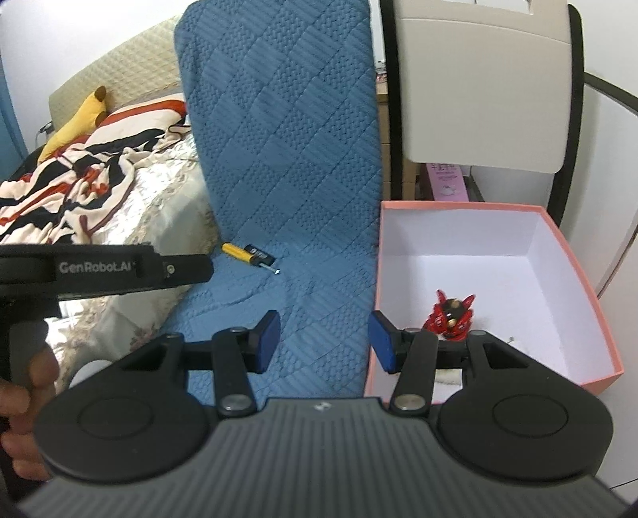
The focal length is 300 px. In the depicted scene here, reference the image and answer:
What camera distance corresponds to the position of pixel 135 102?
3.714 feet

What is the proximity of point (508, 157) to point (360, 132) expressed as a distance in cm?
23.4

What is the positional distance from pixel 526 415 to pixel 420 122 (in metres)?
0.417

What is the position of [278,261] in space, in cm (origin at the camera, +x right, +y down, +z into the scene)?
(-9.3, 1.2, 57.6)

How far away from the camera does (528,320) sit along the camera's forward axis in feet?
1.244

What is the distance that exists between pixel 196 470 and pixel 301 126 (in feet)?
1.523

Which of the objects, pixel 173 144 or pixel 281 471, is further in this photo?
pixel 173 144

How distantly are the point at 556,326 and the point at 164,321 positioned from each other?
674 mm

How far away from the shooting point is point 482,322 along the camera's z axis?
396mm

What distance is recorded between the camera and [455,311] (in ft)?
1.070

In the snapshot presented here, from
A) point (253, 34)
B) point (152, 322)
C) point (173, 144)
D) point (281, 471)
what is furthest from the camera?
point (173, 144)

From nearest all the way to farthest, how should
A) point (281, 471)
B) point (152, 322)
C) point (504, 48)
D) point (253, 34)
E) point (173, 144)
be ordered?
point (281, 471)
point (504, 48)
point (253, 34)
point (152, 322)
point (173, 144)

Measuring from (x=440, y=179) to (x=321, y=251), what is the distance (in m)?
0.769

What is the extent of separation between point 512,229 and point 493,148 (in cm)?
15.0

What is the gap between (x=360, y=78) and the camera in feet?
1.187

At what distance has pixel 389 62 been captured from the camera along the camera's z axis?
0.339 meters

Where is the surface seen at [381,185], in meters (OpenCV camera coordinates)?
(0.089, -0.111, 0.461)

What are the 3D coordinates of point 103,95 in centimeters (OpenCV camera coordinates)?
(-115.2, -83.0, 103.6)

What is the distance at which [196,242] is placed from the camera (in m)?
0.595

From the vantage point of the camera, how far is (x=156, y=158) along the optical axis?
0.661 meters

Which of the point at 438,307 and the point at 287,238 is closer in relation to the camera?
the point at 438,307

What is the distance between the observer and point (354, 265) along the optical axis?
552 mm

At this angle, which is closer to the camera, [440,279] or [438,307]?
[438,307]
